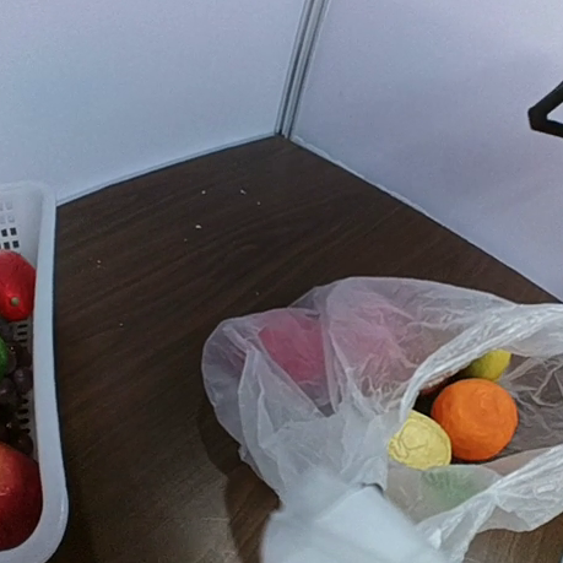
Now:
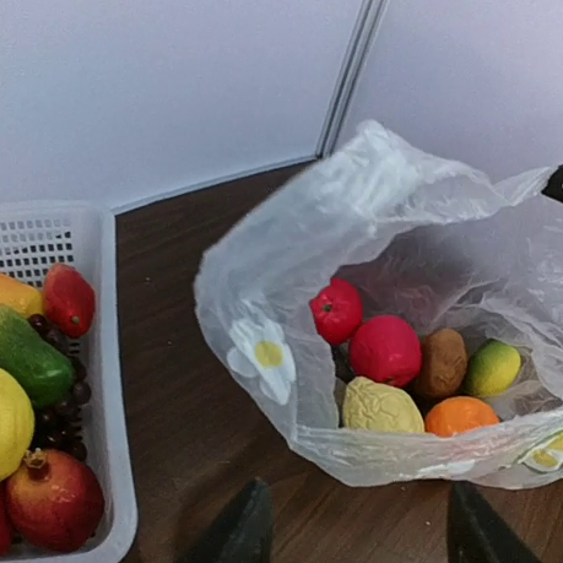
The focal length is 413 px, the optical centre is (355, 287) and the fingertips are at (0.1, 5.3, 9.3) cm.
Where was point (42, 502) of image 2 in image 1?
out of view
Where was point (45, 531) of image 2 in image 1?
out of view
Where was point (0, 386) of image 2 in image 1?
out of view
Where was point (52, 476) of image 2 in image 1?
out of view
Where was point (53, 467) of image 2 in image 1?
out of view
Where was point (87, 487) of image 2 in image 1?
[24, 479]
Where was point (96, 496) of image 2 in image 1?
[35, 490]
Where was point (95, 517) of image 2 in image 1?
[35, 513]
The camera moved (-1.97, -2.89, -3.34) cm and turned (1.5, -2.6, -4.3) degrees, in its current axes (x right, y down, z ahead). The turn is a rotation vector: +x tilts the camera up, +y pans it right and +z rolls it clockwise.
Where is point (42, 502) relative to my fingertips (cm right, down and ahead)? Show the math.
Same point in image 1: out of view, so can't triangulate
Depth ≈ 18.2 cm
Right of the camera ≈ -19.5 cm
Down from the camera ≈ 13.4 cm
From the fingertips = (right, down, depth) − fingertips = (-19.5, 13.4, 18.2) − (0.1, 5.3, 9.3) = (-19.6, 8.1, 8.9) cm
Would the fingertips close on that exact spot? no
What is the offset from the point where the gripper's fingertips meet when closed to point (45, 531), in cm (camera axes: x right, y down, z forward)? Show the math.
Same point in image 1: out of view, so can't triangulate
Depth ≈ 17.7 cm
Right of the camera ≈ -19.3 cm
Down from the camera ≈ 15.3 cm
From the fingertips = (right, down, depth) − fingertips = (-19.3, 15.3, 17.7) − (0.1, 5.3, 9.3) = (-19.4, 10.0, 8.4) cm
Would the fingertips close on that exact spot? no
